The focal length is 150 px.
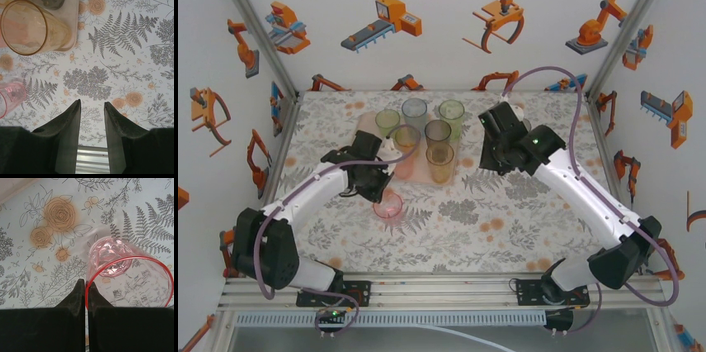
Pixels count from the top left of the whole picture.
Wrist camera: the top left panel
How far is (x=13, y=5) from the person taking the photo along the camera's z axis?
0.23 metres

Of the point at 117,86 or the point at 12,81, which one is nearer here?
the point at 117,86

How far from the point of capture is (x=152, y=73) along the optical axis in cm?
33.4

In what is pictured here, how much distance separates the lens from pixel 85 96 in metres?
0.39

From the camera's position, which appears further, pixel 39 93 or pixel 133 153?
pixel 39 93

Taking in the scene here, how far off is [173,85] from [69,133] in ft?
1.07

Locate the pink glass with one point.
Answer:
[0, 99]

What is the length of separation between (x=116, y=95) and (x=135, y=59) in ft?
0.32

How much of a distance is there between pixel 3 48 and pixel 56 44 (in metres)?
0.22

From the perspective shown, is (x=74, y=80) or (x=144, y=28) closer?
(x=144, y=28)

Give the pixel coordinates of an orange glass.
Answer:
(30, 27)

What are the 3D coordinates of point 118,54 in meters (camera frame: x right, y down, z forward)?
(0.075, -0.078, 0.342)

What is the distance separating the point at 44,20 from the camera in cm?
22.8

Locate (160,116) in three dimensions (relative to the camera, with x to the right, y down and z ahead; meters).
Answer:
(0.183, 0.073, 0.355)

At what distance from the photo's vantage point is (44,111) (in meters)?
0.44

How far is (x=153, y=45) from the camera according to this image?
31.8 cm

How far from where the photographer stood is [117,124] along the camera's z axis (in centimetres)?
8.6

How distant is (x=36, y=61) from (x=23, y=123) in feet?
0.68

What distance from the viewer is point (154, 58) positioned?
0.32 m
